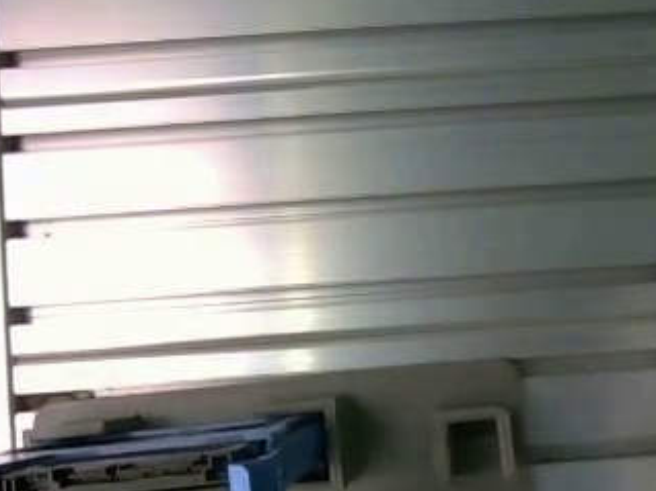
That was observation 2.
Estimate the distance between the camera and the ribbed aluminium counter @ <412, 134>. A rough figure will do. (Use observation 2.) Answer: 38 centimeters.
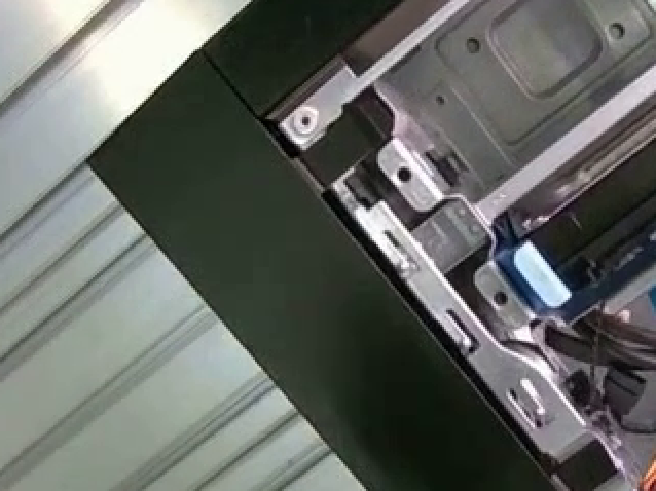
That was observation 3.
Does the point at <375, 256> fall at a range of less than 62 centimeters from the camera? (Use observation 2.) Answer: Yes.
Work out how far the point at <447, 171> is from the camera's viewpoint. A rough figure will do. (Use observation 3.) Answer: 23 centimeters.
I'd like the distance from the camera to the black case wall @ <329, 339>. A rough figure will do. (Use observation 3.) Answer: 18 centimeters.
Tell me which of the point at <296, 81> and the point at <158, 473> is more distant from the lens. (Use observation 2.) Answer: The point at <296, 81>.
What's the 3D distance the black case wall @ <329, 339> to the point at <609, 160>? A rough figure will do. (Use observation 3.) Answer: 8 centimeters.
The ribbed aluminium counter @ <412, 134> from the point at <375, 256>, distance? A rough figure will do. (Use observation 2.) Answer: 6 centimeters.
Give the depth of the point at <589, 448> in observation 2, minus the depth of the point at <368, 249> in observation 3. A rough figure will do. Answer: 17 centimeters.
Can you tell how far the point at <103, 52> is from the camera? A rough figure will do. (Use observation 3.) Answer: 36 centimeters.
